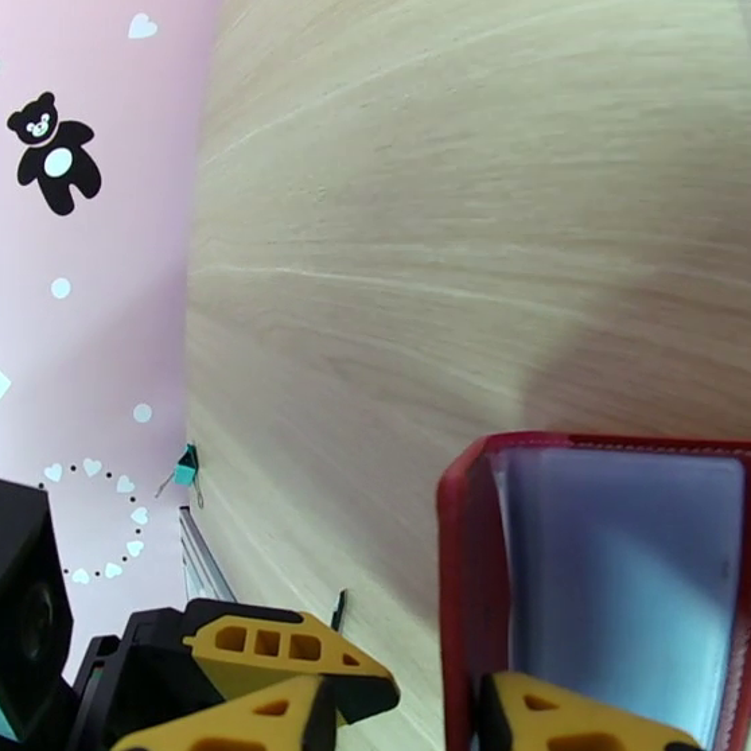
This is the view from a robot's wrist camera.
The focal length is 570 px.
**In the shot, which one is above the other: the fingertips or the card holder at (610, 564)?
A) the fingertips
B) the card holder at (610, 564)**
B)

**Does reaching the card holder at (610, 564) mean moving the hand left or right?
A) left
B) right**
B)

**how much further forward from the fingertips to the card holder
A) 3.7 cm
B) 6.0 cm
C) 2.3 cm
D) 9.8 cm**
A)

